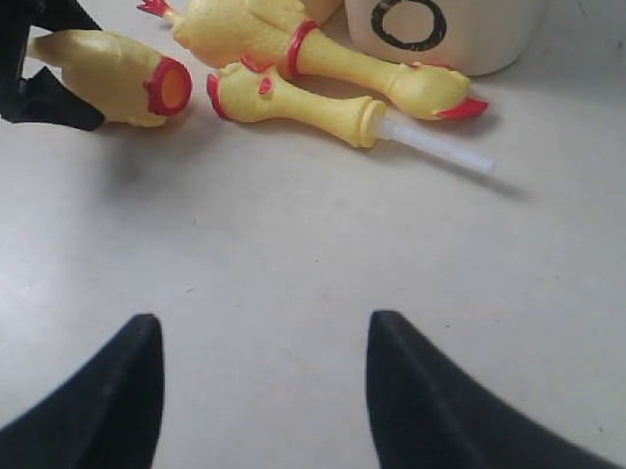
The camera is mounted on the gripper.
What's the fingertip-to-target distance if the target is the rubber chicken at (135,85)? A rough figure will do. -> Roughly 40 cm.
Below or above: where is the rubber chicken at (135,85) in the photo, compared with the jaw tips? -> Above.
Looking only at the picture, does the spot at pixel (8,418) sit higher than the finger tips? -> No.
